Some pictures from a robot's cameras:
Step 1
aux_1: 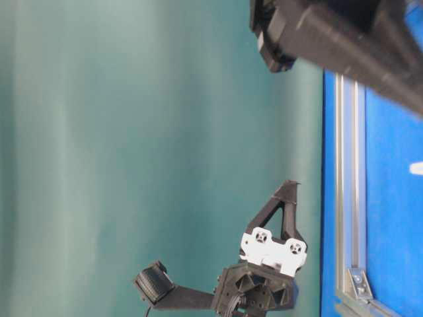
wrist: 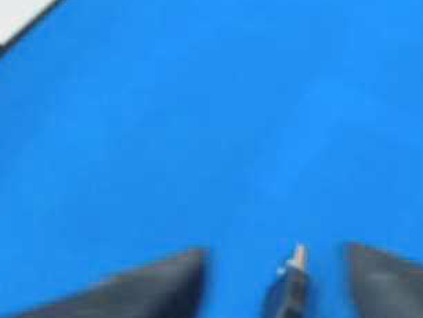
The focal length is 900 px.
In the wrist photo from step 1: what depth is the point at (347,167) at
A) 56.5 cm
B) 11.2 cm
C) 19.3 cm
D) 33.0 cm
D) 33.0 cm
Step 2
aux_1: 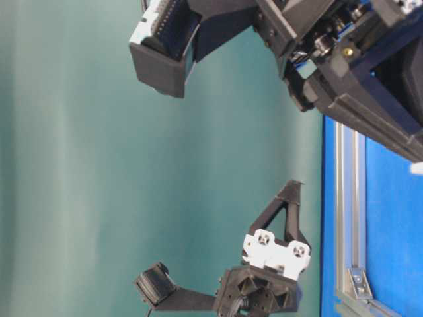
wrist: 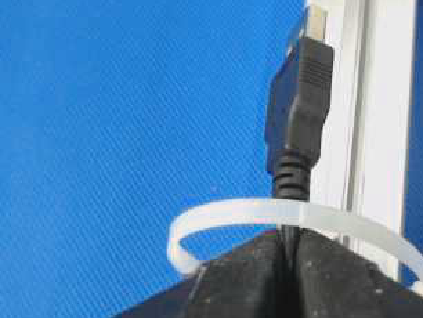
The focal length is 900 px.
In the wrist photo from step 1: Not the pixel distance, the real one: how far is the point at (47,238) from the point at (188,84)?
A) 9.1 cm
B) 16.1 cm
A) 9.1 cm
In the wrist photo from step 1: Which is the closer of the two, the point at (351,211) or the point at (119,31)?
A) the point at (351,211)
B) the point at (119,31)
A) the point at (351,211)
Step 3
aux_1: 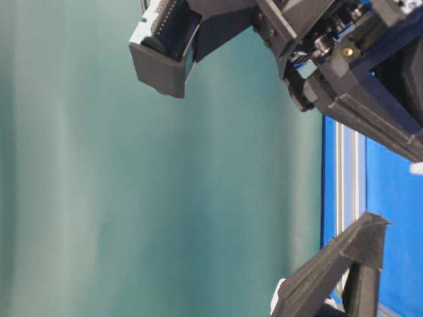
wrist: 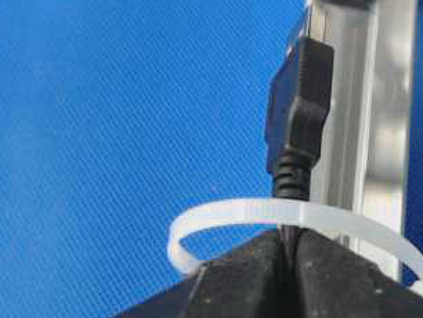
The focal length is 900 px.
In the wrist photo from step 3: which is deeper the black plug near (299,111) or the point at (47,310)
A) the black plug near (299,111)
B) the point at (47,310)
B) the point at (47,310)
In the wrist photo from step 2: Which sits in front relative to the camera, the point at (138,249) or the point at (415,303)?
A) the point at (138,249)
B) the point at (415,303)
B) the point at (415,303)
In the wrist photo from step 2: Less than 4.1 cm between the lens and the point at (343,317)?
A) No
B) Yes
A) No
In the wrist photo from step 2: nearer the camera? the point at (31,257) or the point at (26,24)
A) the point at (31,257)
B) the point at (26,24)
A) the point at (31,257)
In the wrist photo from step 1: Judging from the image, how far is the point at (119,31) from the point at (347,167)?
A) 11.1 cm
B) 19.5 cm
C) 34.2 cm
A) 11.1 cm
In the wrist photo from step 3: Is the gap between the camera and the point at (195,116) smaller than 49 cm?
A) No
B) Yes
B) Yes
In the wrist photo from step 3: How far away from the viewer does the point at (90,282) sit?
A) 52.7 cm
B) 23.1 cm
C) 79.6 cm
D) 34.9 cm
B) 23.1 cm
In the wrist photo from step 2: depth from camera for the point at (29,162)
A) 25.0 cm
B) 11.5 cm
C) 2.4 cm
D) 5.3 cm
A) 25.0 cm
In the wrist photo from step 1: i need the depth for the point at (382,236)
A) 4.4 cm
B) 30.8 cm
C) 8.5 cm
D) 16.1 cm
B) 30.8 cm
